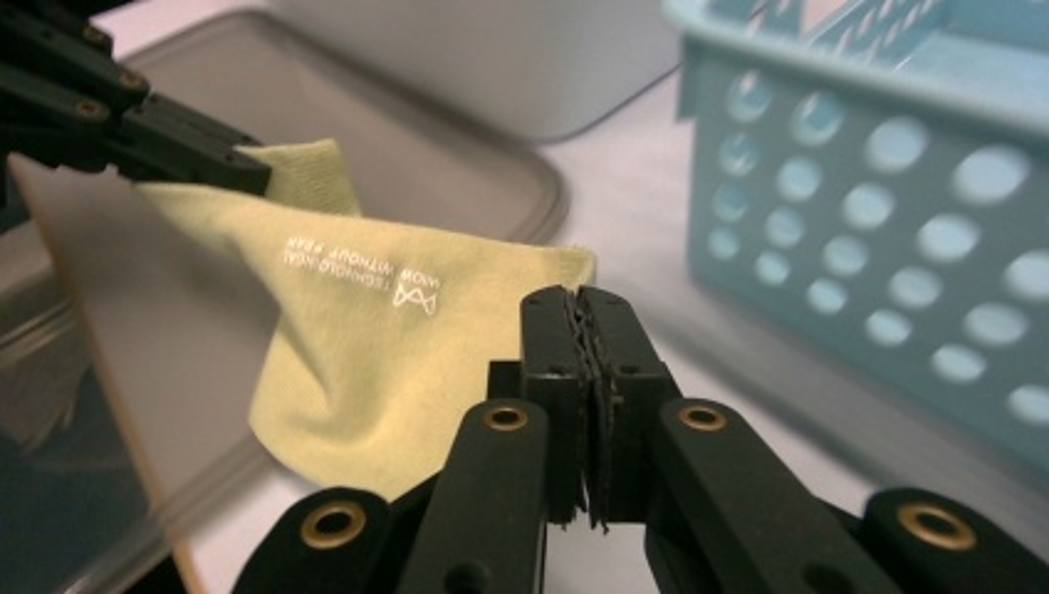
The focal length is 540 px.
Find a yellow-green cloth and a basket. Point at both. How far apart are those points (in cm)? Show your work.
Yellow-green cloth: pixel (399, 295), depth ≈ 13.8 cm
Basket: pixel (869, 105), depth ≈ 9.7 cm
Offset in the image plane ≈ 10.1 cm
Depth offset = 13.8 - 9.7 = 4.1 cm
Straight-line distance = √(offset in the image plane² + depth offset²) = √(10.1² + 4.1²) = 10.9 cm
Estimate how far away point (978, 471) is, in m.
0.124
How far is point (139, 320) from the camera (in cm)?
19.4
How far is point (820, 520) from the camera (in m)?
0.052
